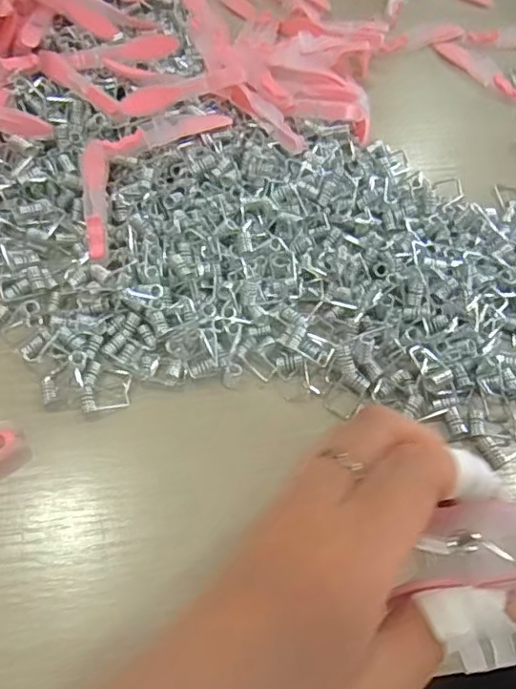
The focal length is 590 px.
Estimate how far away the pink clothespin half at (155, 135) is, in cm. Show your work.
Edge pixels: (103, 149), (222, 114)
Physical span ≈ 7.0 cm
Apparent span = √((222 - 103)² + (149 - 114)²) = 124 px
Distance = focal length × physical span / apparent span = 590 × 7.0 / 124 = 33.3 cm
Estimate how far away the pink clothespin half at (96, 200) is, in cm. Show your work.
Edge pixels: (95, 140), (95, 261)
Physical span ≈ 6.5 cm
Apparent span = 261 - 140 = 121 px
Distance = focal length × physical span / apparent span = 590 × 6.5 / 121 = 31.7 cm
